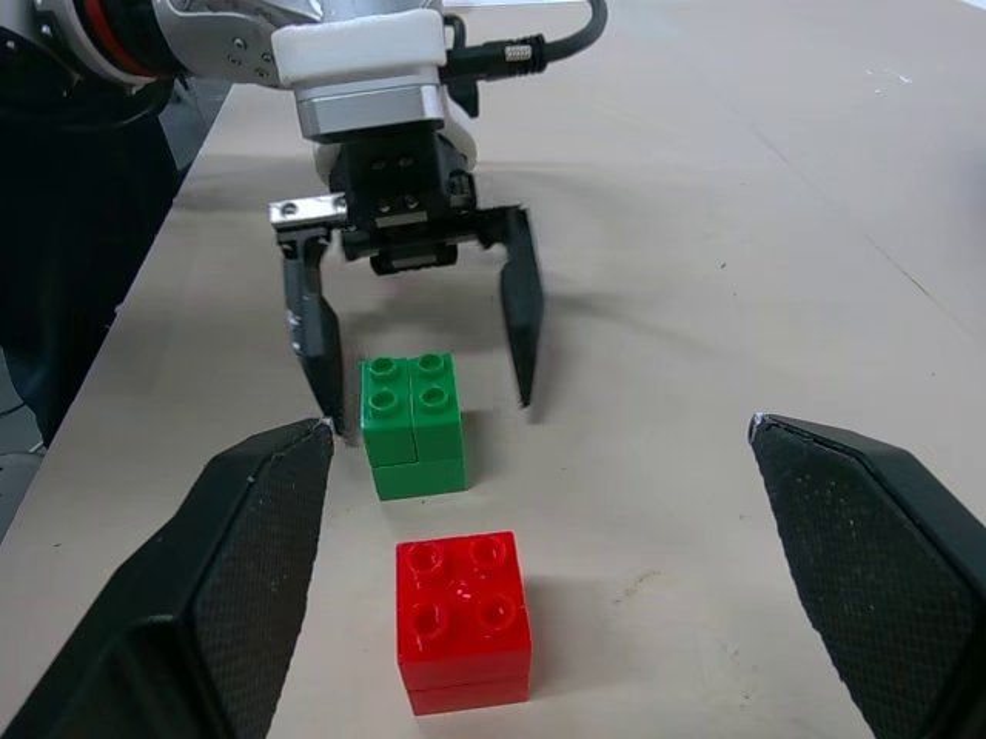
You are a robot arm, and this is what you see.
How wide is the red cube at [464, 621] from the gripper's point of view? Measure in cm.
3.0 centimetres
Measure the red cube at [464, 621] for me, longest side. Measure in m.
0.044 metres
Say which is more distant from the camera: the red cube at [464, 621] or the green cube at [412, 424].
the green cube
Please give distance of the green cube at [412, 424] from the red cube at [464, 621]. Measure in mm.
63 millimetres
